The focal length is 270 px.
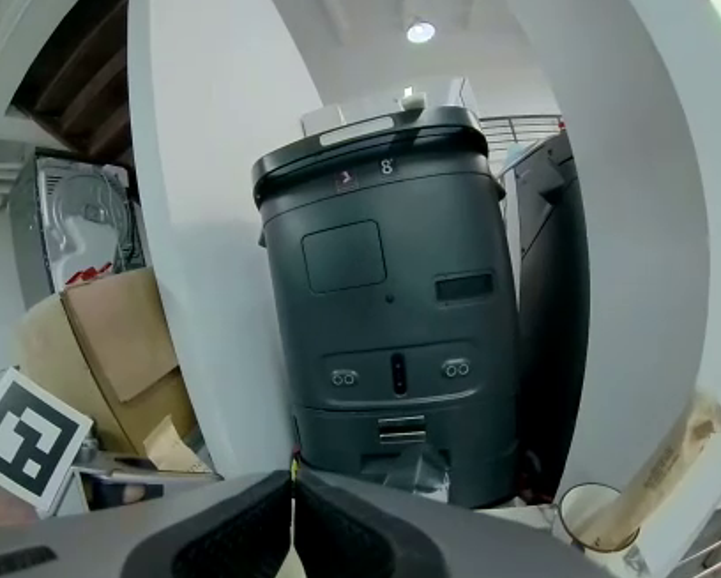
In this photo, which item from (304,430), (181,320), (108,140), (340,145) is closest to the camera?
(340,145)

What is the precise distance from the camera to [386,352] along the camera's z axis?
536 mm

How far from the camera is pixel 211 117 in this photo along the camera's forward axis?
686 mm

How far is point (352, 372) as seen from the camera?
1.794 ft

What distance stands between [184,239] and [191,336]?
225 mm

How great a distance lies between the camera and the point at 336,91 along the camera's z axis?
463.7cm

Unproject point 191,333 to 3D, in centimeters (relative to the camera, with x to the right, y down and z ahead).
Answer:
(-37.3, 9.0, 51.0)

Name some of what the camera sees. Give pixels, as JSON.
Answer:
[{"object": "cup", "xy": [596, 515]}]

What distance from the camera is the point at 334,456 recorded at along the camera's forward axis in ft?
1.873

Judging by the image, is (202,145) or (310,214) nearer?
(310,214)

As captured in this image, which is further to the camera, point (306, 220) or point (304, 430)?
point (304, 430)

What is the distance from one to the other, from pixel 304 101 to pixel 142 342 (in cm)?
229.2

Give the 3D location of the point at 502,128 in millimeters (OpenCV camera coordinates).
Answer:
(2816, -3112, 4835)

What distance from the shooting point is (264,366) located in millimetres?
765

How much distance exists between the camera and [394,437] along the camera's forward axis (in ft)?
1.775

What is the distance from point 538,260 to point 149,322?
3.434ft

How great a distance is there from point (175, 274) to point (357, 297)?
0.402 m

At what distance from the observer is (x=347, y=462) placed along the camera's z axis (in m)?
0.565
